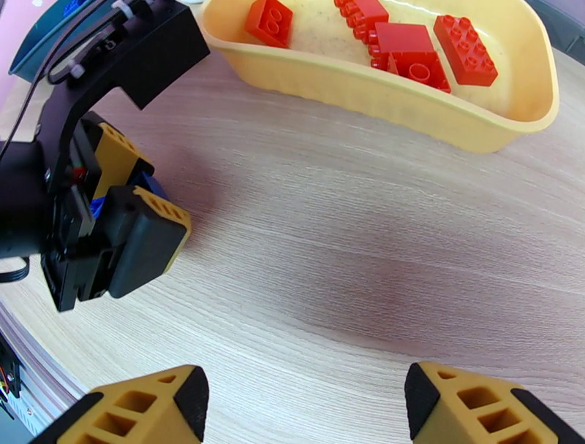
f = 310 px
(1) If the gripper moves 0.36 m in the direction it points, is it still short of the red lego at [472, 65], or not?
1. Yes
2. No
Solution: 2. No
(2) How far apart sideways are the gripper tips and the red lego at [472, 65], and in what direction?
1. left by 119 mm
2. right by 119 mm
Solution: 2. right by 119 mm
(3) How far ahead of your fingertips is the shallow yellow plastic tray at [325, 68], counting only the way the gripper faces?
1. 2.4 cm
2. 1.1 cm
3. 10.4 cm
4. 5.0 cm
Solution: 3. 10.4 cm
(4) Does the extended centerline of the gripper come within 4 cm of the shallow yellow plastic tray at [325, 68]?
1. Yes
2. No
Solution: 2. No
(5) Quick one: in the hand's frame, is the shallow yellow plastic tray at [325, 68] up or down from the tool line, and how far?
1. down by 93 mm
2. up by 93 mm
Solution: 2. up by 93 mm
